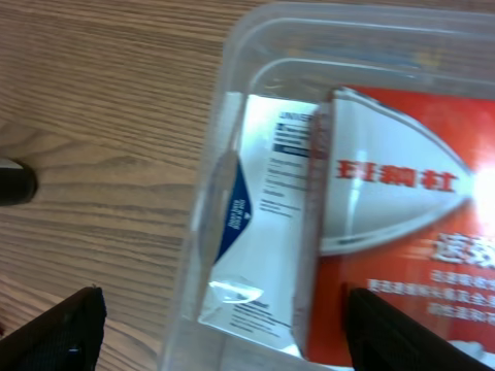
(1) I want to touch the container seen at (494, 61). How should I move, in my own frame? Tell me briefly.
Solution: 0.157 metres to the right, 0.056 metres up and 0.132 metres forward, gripper frame.
